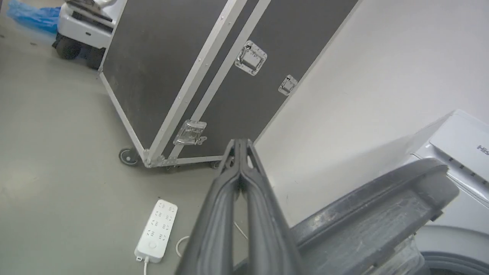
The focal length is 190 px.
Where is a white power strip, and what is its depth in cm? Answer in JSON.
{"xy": [156, 230], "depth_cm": 69.4}
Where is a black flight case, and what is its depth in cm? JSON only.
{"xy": [190, 64], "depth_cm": 63.6}
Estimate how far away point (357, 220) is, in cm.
13.0
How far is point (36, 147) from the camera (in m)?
0.70
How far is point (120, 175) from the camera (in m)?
0.83
